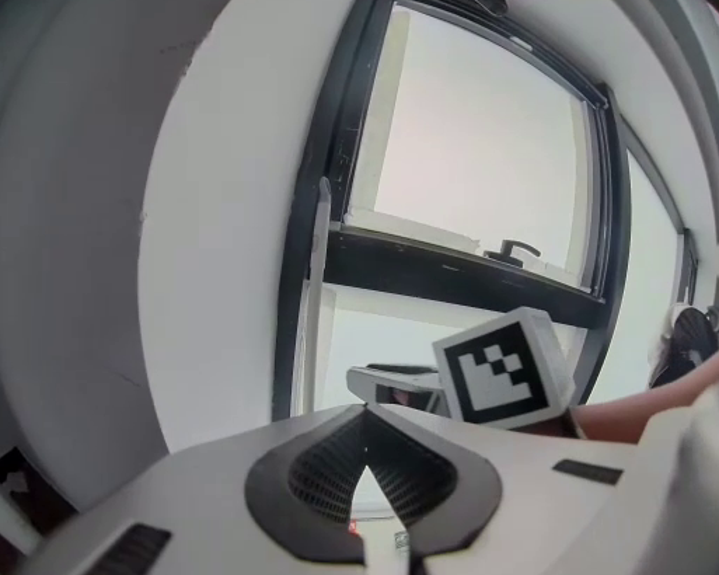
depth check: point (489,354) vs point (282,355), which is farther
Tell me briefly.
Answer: Point (282,355) is the more distant one.
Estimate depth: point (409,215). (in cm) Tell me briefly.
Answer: The camera is 43.7 cm from point (409,215).
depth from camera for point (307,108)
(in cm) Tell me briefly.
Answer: Estimated at 24.8 cm.
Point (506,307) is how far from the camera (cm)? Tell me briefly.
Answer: About 41.2 cm from the camera.
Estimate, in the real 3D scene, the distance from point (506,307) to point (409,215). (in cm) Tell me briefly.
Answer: Around 29.5 cm.
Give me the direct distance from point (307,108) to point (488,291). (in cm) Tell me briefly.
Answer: They're about 45.5 cm apart.
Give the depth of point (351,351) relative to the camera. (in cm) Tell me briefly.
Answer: Its depth is about 44.5 cm.
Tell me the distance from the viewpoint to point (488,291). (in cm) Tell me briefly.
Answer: Roughly 40.0 cm.
